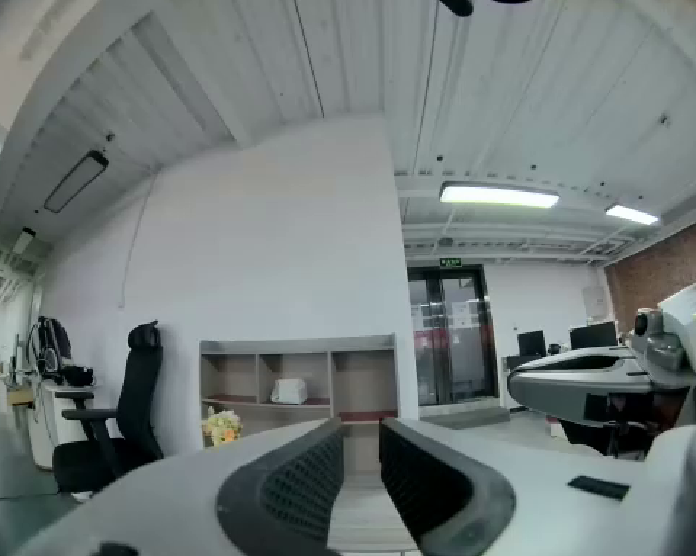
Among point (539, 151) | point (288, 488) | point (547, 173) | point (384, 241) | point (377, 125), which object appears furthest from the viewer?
point (547, 173)

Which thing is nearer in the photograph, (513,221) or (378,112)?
(378,112)

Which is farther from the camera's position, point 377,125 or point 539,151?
point 539,151

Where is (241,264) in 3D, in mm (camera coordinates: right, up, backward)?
(-558, 79, -1114)

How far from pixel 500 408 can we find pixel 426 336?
5.759 feet

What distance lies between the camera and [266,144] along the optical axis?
1.436 meters

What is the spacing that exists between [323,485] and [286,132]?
184.0cm

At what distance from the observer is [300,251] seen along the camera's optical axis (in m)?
1.089

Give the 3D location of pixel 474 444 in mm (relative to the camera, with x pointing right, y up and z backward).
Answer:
(47, -61, -60)

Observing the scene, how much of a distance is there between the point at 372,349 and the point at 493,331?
334.3cm

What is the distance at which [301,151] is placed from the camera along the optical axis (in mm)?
1351

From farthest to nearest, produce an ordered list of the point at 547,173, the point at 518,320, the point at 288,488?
the point at 518,320, the point at 547,173, the point at 288,488

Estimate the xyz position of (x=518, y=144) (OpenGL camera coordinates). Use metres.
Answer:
(1.466, 1.251, -1.532)

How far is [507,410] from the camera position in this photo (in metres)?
2.587

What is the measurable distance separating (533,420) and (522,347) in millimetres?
1119

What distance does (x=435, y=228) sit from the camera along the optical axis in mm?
2569

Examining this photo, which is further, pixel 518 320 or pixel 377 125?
pixel 518 320

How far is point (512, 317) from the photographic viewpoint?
3156mm

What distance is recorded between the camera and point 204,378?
2.750 ft

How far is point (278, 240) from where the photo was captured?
1.131m

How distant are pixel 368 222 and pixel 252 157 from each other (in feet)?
3.271

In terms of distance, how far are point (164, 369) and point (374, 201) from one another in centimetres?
148.6

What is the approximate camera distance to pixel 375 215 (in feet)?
3.637
